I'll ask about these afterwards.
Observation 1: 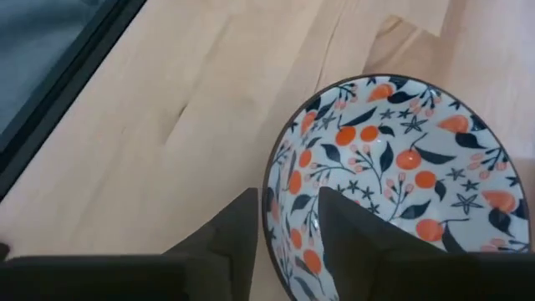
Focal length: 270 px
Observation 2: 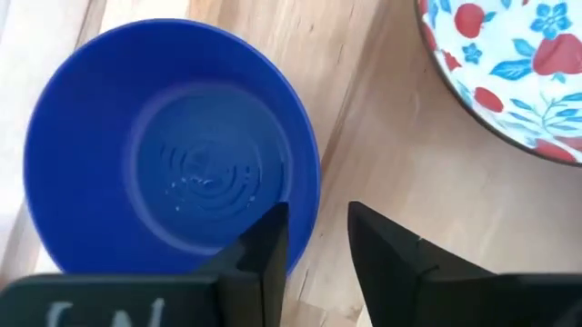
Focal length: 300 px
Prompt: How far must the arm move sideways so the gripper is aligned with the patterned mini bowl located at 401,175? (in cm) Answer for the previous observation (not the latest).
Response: 6.5 to the right

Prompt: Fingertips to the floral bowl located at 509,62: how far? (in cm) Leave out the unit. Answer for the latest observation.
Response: 12.2

